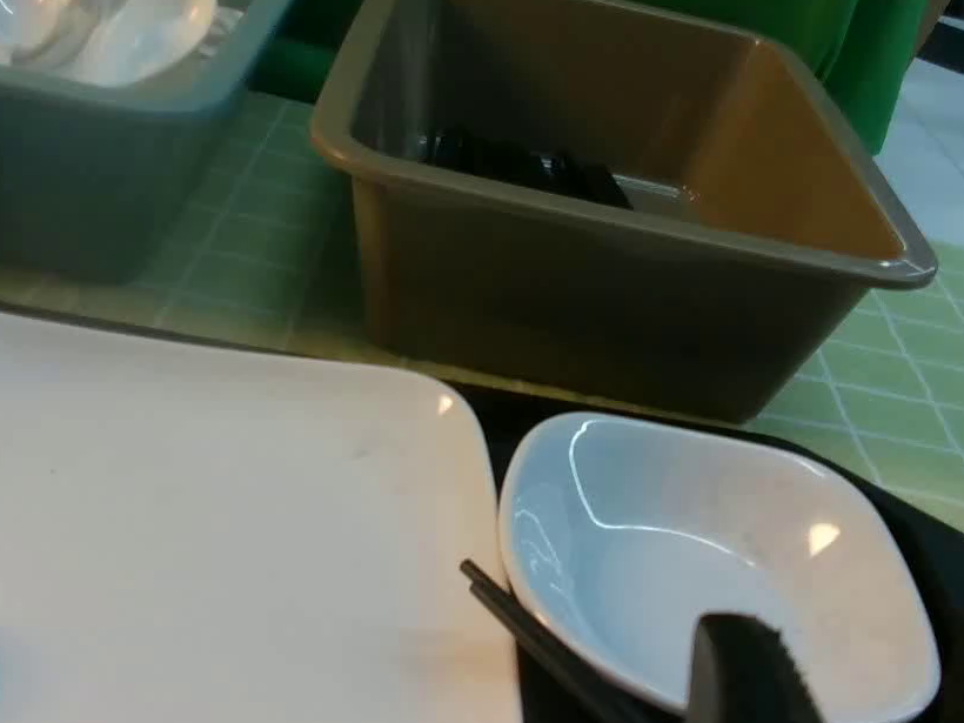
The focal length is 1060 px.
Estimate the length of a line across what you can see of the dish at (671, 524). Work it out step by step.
Physical span ≈ 12.7 cm
Edge pixels: (501, 537), (927, 617)
Span in the image = sqrt((927 - 501)^2 + (617 - 537)^2) = 433 px
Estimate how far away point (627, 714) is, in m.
0.276
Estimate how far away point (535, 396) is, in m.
0.406
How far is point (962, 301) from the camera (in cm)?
58.1
